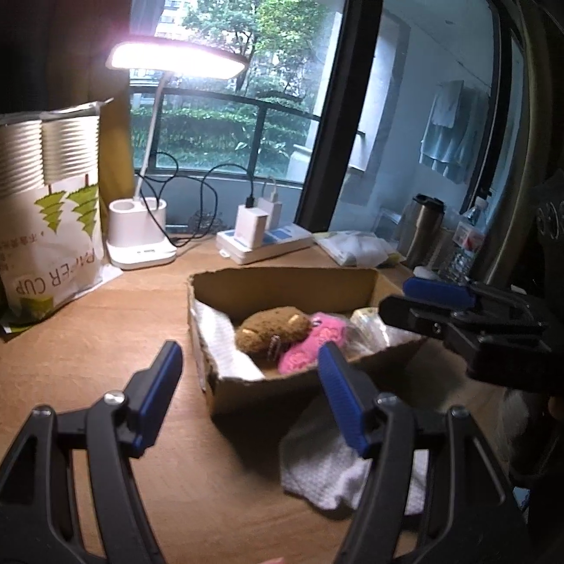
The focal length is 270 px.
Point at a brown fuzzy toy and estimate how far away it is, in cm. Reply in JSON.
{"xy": [289, 324], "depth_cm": 24.5}
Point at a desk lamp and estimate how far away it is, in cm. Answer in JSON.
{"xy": [137, 243], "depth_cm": 37.5}
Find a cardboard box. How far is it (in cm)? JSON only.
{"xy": [239, 292], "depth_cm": 28.6}
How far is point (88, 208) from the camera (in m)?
0.246
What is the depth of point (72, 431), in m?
0.060
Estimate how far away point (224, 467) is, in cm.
16.7
